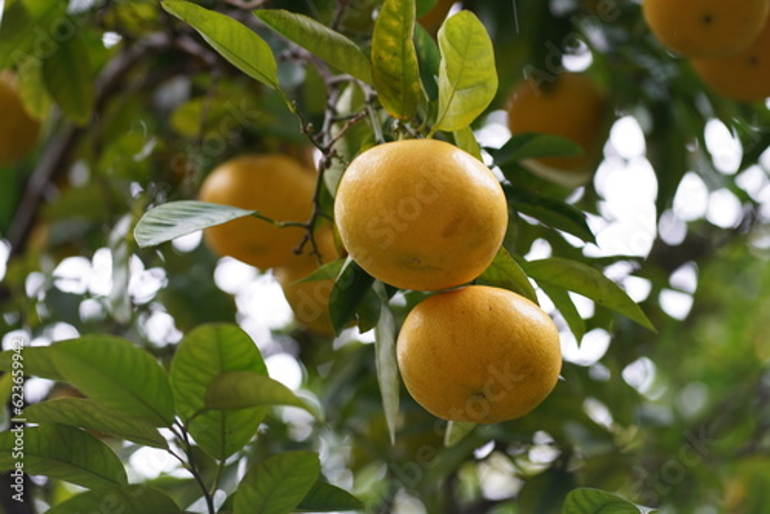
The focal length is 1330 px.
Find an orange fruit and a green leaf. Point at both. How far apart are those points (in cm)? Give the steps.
Orange fruit: pixel (421, 214), depth ≈ 62.6 cm
Green leaf: pixel (387, 362), depth ≈ 71.4 cm
Offset in the image plane ≈ 7.8 cm
Depth offset = 71.4 − 62.6 = 8.8 cm
Straight-line distance = √(offset in the image plane² + depth offset²) = √(7.8² + 8.8²) = 11.8 cm
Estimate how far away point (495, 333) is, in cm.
64.6
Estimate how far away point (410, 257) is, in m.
0.633
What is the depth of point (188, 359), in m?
0.653
